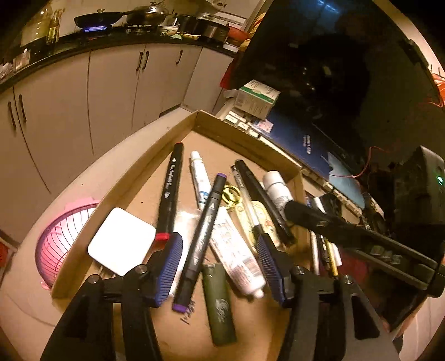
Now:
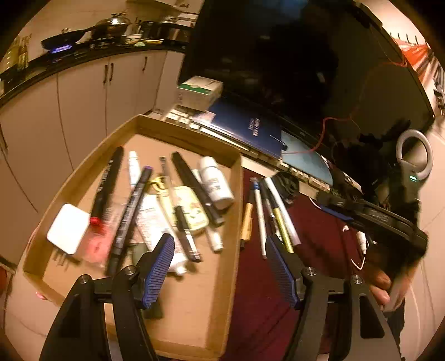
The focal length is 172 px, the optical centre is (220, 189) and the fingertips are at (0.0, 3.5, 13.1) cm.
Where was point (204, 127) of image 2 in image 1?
[262, 136]
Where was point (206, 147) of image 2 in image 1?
[267, 159]
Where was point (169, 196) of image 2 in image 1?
[244, 211]
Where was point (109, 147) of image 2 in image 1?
[168, 143]
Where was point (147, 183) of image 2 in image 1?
[221, 193]
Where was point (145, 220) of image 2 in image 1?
[219, 236]
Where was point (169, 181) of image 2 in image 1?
[244, 194]
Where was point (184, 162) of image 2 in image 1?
[252, 174]
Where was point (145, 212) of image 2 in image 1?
[218, 227]
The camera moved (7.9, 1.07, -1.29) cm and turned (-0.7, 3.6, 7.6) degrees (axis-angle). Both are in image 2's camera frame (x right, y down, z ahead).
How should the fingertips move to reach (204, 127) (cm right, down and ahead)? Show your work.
In image 1: (262, 136)
Lens distortion: too large to triangulate
Depth: about 32.2 cm
Right of the camera: about -3.2 cm
Down from the camera: about -12.2 cm
From the fingertips = (right, down, depth) - fingertips = (-3.2, -12.2, 32.2) - (0.0, 3.5, 13.1) = (-3.2, -15.7, 19.1) cm
Between the fingers? no
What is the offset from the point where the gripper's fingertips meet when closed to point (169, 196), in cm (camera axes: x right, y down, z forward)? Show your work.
In image 1: (244, 211)
Lens distortion: small
Without the rotation = (244, 211) rotated by (0.7, -3.6, -7.6) degrees = (236, 206)
Parallax in x = 236 - 169 = 67 px
Pixels from centre = 236 - 220 = 16 px
Depth = (focal length * move right - pixels from centre * move ahead) / parallax = (172 * 7.9 - 16 * (-1.29)) / 67 = (1358.8 - (-20.64)) / 67 = 1379.44 / 67 = 20.6 cm
Right of the camera: about -6.3 cm
Down from the camera: about 0.9 cm
From the fingertips = (right, down, depth) - fingertips = (-6.3, 0.9, 20.6) - (0.0, 3.5, 13.1) = (-6.3, -2.6, 7.5) cm
Between the fingers? no
